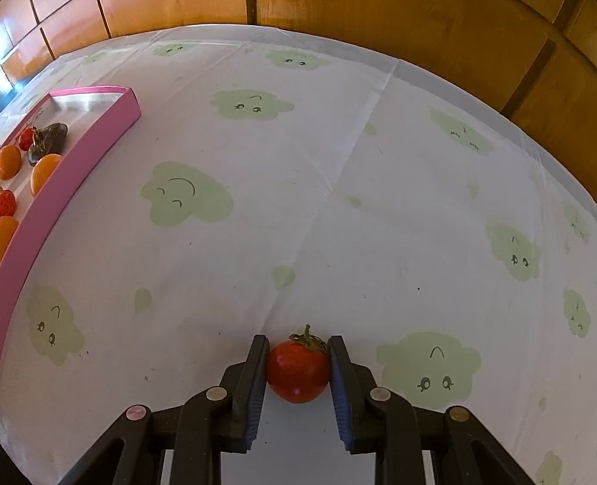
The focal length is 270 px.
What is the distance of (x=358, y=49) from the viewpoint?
0.849 feet

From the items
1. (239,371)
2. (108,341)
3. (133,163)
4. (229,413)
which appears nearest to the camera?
(229,413)

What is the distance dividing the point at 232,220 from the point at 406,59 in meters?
0.318

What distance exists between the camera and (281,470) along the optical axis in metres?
0.091

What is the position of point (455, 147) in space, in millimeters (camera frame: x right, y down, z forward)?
(135, -86, 193)

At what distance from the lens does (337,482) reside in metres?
0.089

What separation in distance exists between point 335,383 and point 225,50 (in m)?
0.331

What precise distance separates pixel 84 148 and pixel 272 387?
0.667 feet

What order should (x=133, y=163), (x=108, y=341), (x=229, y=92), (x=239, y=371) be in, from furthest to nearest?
(x=229, y=92) → (x=133, y=163) → (x=108, y=341) → (x=239, y=371)

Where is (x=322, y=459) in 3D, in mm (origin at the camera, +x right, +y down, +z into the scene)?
(12, 101, 95)

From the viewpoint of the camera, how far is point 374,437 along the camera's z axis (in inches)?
2.32

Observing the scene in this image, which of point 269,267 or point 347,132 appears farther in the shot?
point 347,132

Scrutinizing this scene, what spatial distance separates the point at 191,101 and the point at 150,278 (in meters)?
0.158

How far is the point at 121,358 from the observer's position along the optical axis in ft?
0.352

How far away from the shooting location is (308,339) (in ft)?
0.362

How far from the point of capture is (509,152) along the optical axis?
20.6 cm

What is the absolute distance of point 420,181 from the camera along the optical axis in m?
0.170

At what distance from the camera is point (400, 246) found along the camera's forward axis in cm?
14.7

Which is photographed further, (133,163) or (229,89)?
(229,89)

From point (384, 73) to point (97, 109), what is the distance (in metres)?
0.298

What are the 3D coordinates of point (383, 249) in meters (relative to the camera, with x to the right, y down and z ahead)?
(0.048, 0.003, 0.145)

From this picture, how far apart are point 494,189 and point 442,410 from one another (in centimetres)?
17.7

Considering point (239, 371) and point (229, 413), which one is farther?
point (239, 371)
